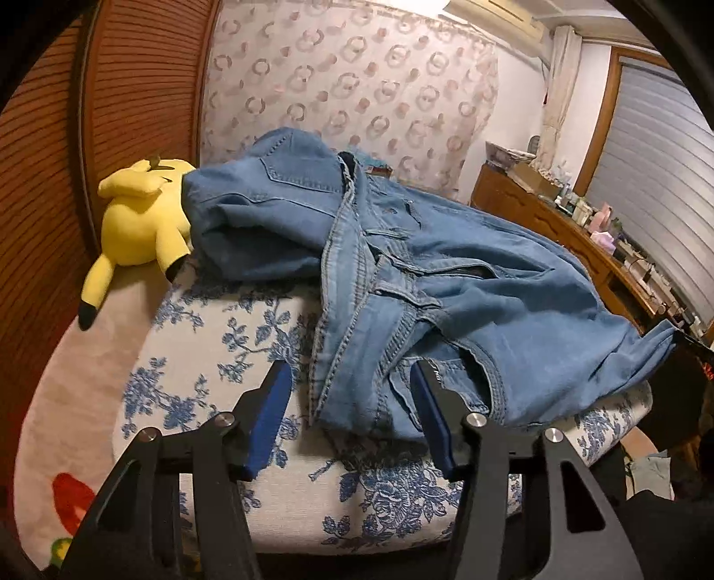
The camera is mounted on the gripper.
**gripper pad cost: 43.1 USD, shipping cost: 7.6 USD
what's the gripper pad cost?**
43.1 USD

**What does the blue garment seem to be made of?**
It looks like denim.

**what depth is the blue-flowered cushion at x=213, y=357 at
No need to be exact.**
6 inches.

**Please report the distance between the lens and the yellow plush toy at x=137, y=223. No need to be exact.**
15 inches.

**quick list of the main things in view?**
denim garment, floral padded surface, yellow plush, curtains, window blinds, cluttered wooden counter, gripper jaws

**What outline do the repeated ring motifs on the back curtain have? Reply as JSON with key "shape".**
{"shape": "circular"}

**Estimate how far from the lens the surface at x=186, y=416 is. No need to be exact.**
5 inches.

